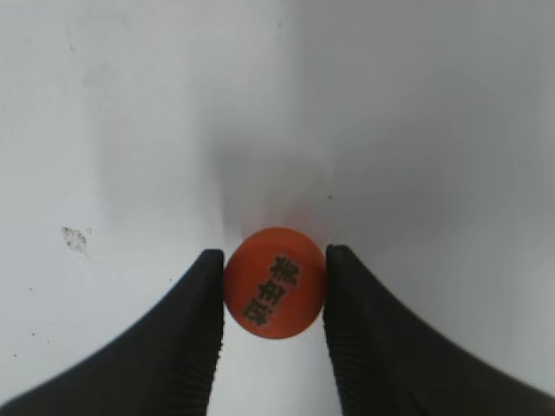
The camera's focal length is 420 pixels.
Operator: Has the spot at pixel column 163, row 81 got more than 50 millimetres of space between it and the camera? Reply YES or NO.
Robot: YES
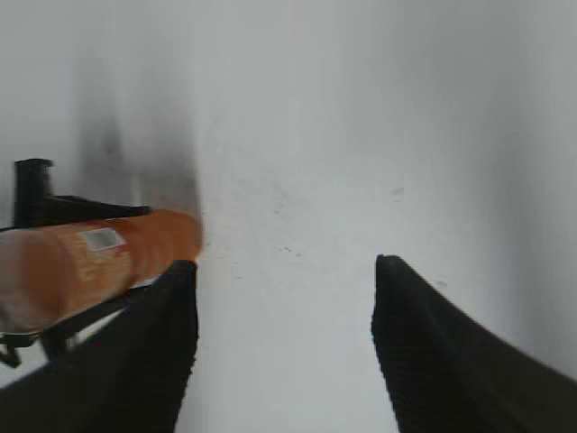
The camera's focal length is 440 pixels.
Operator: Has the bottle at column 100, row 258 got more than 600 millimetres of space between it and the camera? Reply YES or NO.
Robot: NO
